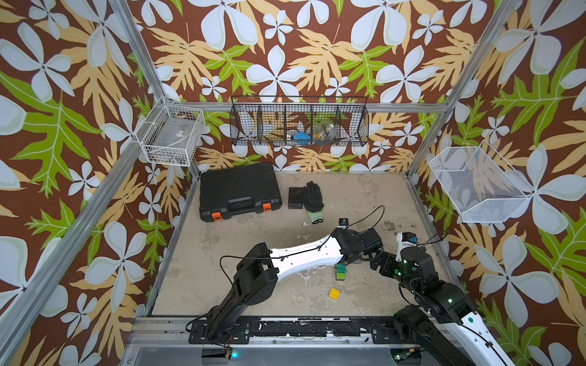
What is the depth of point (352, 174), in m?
1.243
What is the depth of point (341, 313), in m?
0.801
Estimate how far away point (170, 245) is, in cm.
100.7
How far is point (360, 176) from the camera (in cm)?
122.1
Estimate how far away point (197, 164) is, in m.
1.222
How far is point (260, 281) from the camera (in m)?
0.472
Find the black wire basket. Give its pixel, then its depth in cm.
(259, 121), 98.5 cm
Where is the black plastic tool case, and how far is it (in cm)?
(242, 189), 108.5 cm
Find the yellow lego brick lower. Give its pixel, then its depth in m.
(335, 294), 0.819 m
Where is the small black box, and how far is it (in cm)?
(296, 196), 109.3 cm
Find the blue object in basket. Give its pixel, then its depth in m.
(303, 139), 0.954 m
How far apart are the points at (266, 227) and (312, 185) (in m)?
0.324
